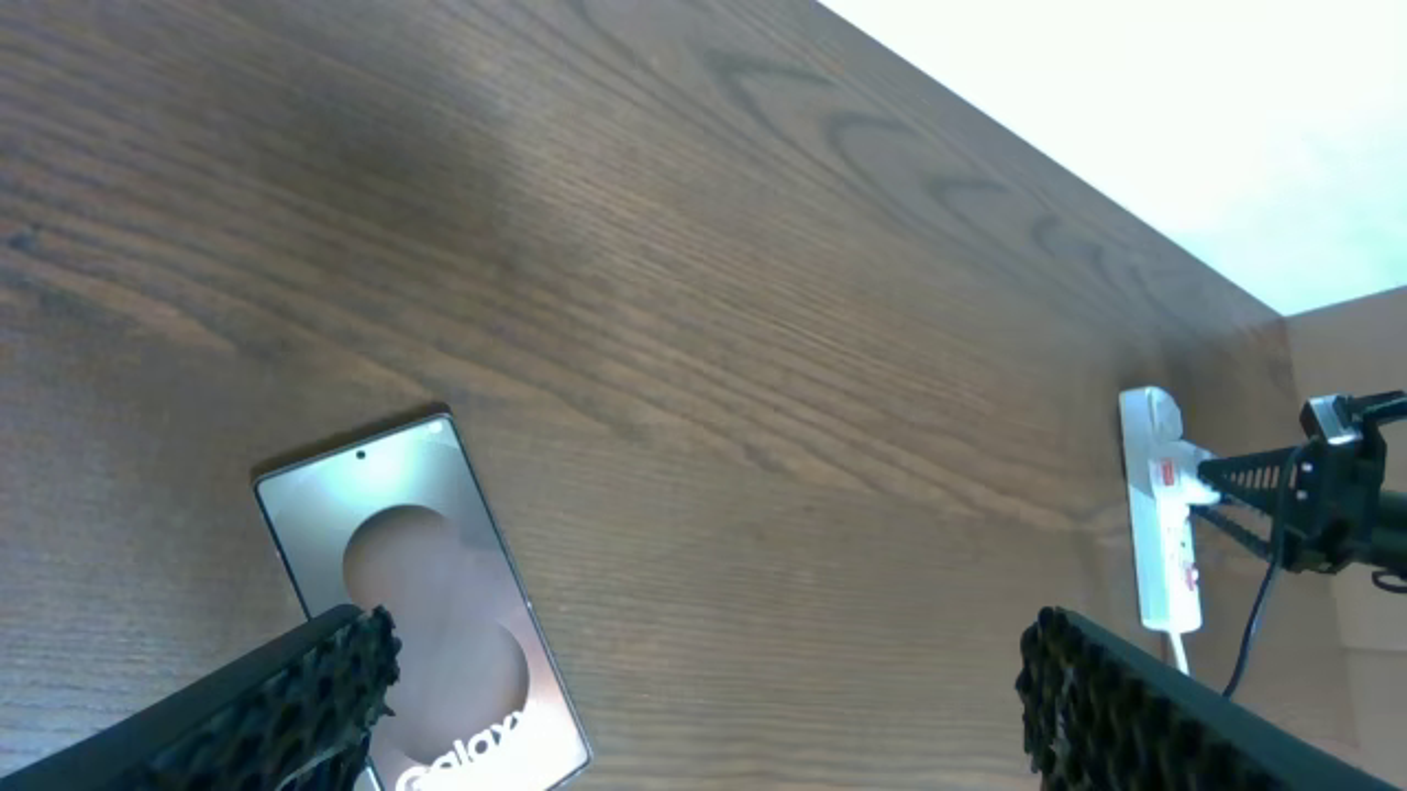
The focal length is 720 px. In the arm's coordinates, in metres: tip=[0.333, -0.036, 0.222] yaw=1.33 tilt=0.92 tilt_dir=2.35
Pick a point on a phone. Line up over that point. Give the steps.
Phone: at (388, 539)
Going straight down, the gripper lands at: (375, 619)
Offset right in the image ≈ -0.001 m
Offset up in the image ≈ 0.031 m
Image right, in the arm's axes = (cos(yaw), sin(yaw)) = (cos(1.33), sin(1.33)) = (0.238, 0.971)
Image up, in the arm's axes = (-sin(yaw), cos(yaw)) = (-0.971, 0.238)
Move = offset right × image right + offset up × image up = -0.001 × (0.238, 0.971) + 0.031 × (-0.971, 0.238) = (-0.030, 0.006) m
New position = tip + move = (0.333, -0.036) + (-0.030, 0.006) = (0.303, -0.030) m
Length of the move = √((-0.030)² + 0.006²) = 0.031 m
Lined up to begin with (within 0.02 m)? 0.031 ≥ 0.02, so no
